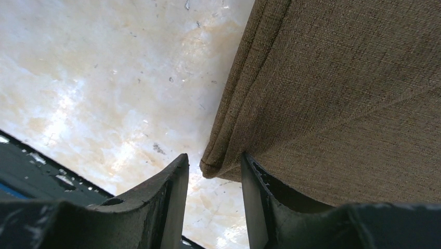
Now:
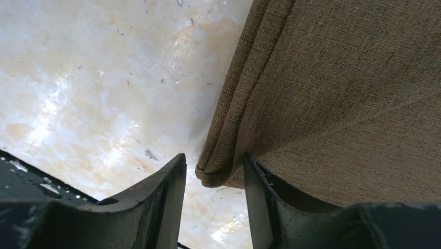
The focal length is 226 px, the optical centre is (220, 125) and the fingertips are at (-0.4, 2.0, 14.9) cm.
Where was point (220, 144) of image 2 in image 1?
[220, 138]
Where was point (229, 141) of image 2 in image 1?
[227, 135]
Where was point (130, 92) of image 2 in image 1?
[140, 89]
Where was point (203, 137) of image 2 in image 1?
[207, 132]
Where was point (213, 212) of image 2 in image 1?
[217, 206]
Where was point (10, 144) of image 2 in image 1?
[30, 138]
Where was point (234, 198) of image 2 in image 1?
[236, 192]
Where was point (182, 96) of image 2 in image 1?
[188, 93]
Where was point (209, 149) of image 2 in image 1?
[212, 143]
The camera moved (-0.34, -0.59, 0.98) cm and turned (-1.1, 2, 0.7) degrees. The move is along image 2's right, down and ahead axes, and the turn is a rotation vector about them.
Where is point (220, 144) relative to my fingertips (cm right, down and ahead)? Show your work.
In image 1: (220, 138)
Lens distortion: small
Without the rotation = (220, 138) rotated by (1.1, -2, -0.7) degrees = (212, 134)
Parallax in y = 134 - 144 = -10 px
Pixels from centre = 134 - 125 = 9 px
Depth = (focal length · move down - pixels from centre · move ahead) / parallax = (226 · (-0.59) - 9 · 0.98) / (-10) = (-133.34 - 8.82) / (-10) = -142.16 / (-10) = 14.2 cm
Right of the camera = (x - centre x) · depth / focal length = (220 - 220) · 14.2 / 226 = 0.0 cm
Down from the camera = (y - centre y) · depth / focal length = (144 - 125) · 14.2 / 226 = 1.2 cm
From the fingertips = (right, down, depth) - fingertips = (0.0, 1.2, 14.2) - (-0.4, 2.0, 14.9) = (0.4, -0.8, -0.7) cm
Would closing now pinch that exact spot? maybe
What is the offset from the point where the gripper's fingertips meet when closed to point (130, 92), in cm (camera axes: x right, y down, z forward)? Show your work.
In image 1: (140, 89)
Lens distortion: small
Without the rotation = (140, 89) rotated by (1.1, -2, -0.7) degrees = (130, 85)
Parallax in y = 85 - 92 = -7 px, too small to triangulate
Depth by eye ≈ 14.2 cm
Right of the camera = (x - centre x) · depth / focal length = (130 - 220) · 14.2 / 226 = -5.7 cm
Down from the camera = (y - centre y) · depth / focal length = (92 - 125) · 14.2 / 226 = -2.1 cm
From the fingertips = (right, down, depth) - fingertips = (-5.7, -2.1, 14.2) - (-0.4, 2.0, 14.9) = (-5.3, -4.1, -0.7) cm
Would closing now pinch that exact spot? no
